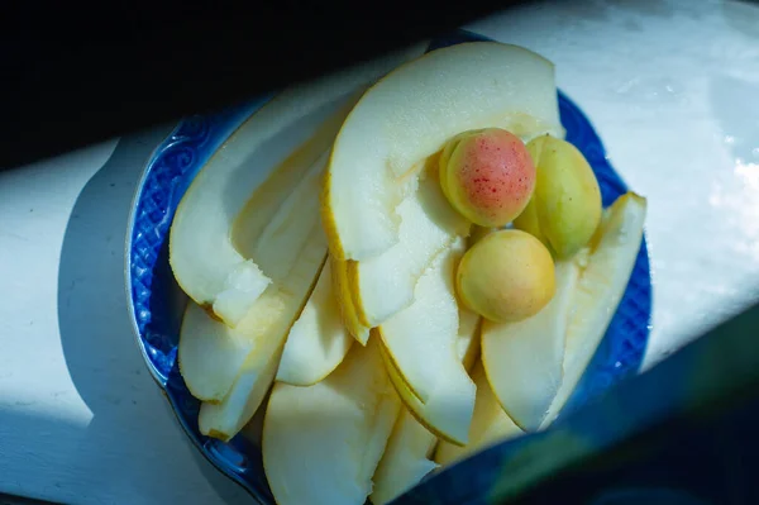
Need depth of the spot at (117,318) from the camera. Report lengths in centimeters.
54.4 cm

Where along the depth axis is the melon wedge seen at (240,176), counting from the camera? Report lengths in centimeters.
50.5 cm

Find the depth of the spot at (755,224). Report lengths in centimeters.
61.1 cm

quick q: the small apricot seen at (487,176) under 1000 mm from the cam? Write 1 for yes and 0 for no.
1

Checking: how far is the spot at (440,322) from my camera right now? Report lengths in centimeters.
48.9 cm

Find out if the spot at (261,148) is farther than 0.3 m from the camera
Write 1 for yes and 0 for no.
1

